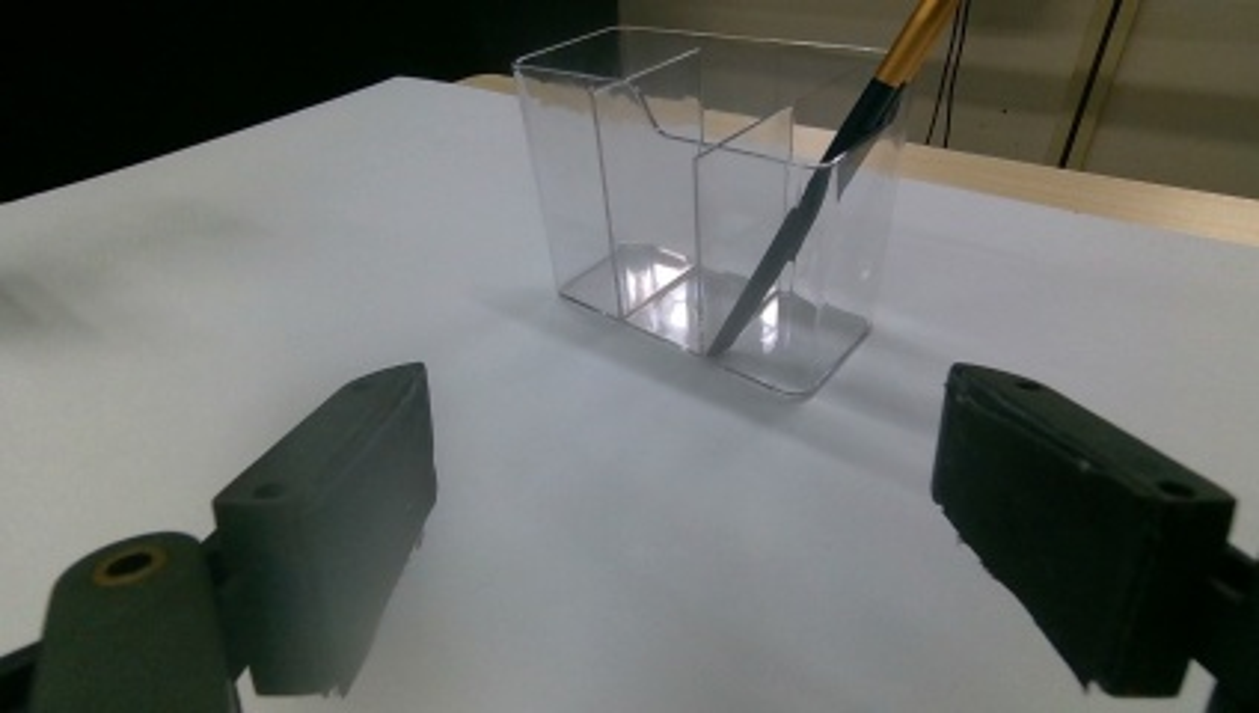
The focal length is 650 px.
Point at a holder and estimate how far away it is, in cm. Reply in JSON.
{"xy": [696, 185], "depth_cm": 19.5}
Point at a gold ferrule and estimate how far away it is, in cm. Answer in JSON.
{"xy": [904, 72], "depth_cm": 17.8}
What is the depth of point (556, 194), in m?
0.253
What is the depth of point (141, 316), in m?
0.311
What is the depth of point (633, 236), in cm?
23.4
